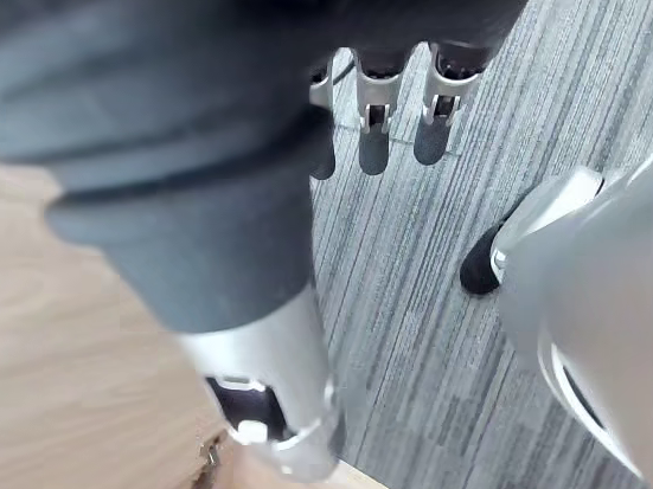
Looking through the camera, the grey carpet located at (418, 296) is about 24 inches away.
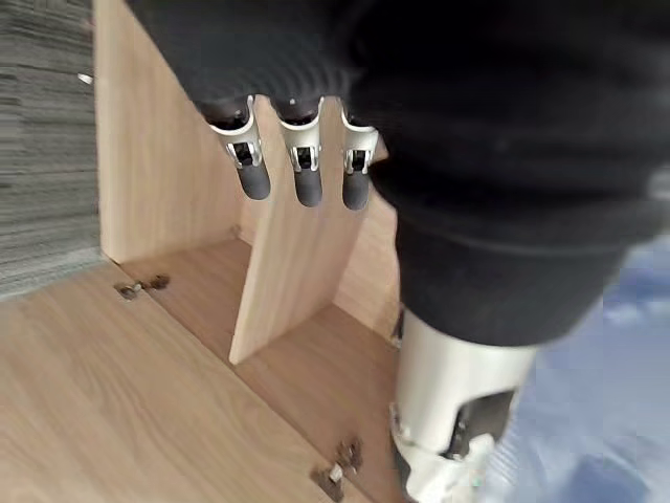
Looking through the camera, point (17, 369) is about 20 inches away.
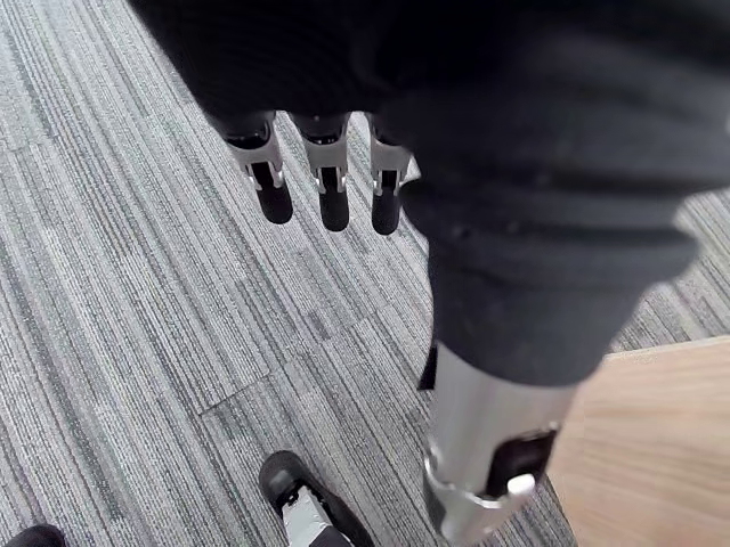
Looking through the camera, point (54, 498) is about 15 inches away.
